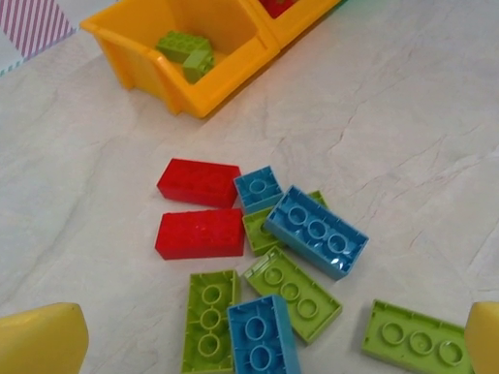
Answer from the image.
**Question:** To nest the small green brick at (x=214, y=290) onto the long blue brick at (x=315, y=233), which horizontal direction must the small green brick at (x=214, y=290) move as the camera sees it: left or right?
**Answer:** Right

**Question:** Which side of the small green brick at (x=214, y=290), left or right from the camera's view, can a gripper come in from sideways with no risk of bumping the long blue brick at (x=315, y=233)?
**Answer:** Left

